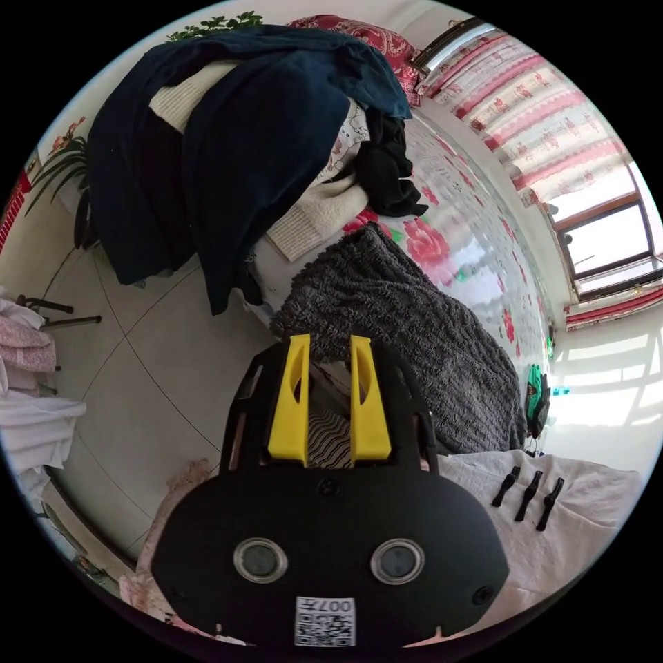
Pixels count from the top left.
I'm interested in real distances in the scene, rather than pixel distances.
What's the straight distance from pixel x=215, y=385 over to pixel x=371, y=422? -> 1070 mm
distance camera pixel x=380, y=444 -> 63 mm
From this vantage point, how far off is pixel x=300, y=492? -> 45 mm
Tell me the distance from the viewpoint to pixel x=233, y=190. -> 191 mm
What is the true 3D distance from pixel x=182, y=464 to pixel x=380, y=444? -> 1267 mm
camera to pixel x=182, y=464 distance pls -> 730 mm
